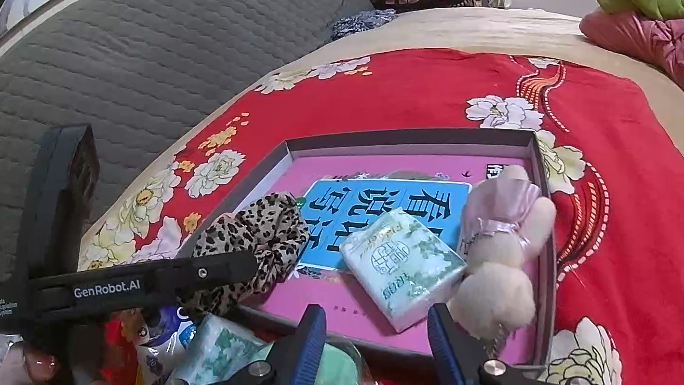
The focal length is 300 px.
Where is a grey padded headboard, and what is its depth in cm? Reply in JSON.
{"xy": [170, 55], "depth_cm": 52.6}
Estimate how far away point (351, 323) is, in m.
0.185
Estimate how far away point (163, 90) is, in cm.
53.5
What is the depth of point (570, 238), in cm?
19.0
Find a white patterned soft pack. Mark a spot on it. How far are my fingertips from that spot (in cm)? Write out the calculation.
Where the fingertips would meet: pixel (380, 317), depth ≈ 12.9 cm
White patterned soft pack: pixel (406, 268), depth ≈ 17.3 cm
Ahead = object depth − fingertip depth = 17.3 − 12.9 = 4.4 cm
Right of the fingertips ≈ 1.5 cm
Down from the fingertips ≈ -1.7 cm
Straight-line distance = √(ahead² + right² + down²) = √(4.4² + 1.5² + (-1.7)²) = 4.9 cm
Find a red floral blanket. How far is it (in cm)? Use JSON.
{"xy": [612, 330], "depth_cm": 13.8}
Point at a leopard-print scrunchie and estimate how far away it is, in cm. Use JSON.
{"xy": [270, 227], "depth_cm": 21.2}
